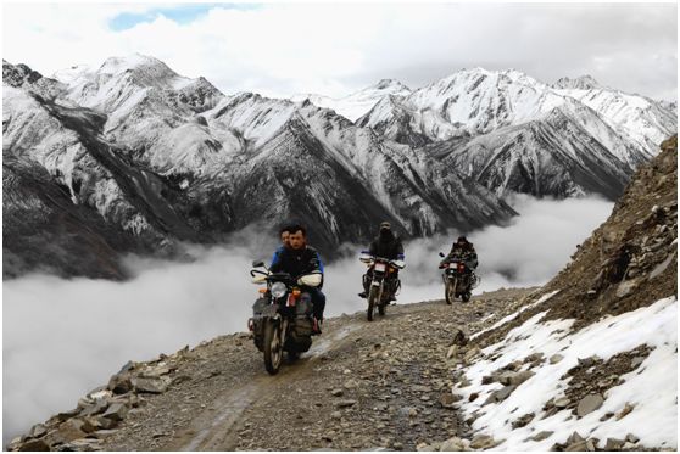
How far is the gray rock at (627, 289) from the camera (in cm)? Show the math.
Edge pixels: (615, 293), (639, 280)
Actual span ≈ 39.2 cm
Apparent span = √((639 - 615)² + (293 - 280)²) = 27 px
Focal length ≈ 740 px
Depth = focal length · actual span / apparent span = 740 · 39.2 / 27 = 1074.4 cm
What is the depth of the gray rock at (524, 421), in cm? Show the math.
Edge pixels: (511, 426), (535, 415)
Actual span ≈ 30.8 cm
Apparent span = √((535 - 511)² + (426 - 415)²) = 26 px
Depth = focal length · actual span / apparent span = 740 · 30.8 / 26 = 876.6 cm
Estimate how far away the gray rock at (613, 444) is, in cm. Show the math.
Edge pixels: (605, 443), (624, 444)
Actual span ≈ 16.9 cm
Apparent span = √((624 - 605)² + (444 - 443)²) = 19 px
Depth = focal length · actual span / apparent span = 740 · 16.9 / 19 = 658.2 cm
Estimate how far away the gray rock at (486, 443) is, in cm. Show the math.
Edge pixels: (470, 440), (501, 442)
Actual span ≈ 35.2 cm
Apparent span = √((501 - 470)² + (442 - 440)²) = 31 px
Depth = focal length · actual span / apparent span = 740 · 35.2 / 31 = 840.3 cm
